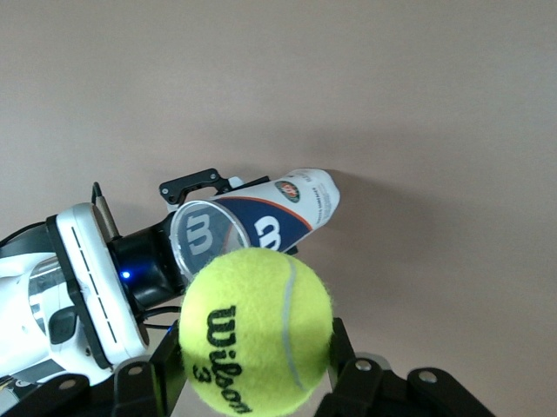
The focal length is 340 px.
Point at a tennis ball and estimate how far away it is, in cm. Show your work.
Location: (256, 316)
Opposite edges: (179, 332), (332, 332)
Size in the image = 332 − 179 = 153 px
Physical size ≈ 5.6 cm
Depth = focal length × physical size ÷ size in the image = 340 × 5.6 ÷ 153 = 12.4 cm
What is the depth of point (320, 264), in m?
0.45
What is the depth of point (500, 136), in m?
0.32
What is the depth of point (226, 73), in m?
0.45
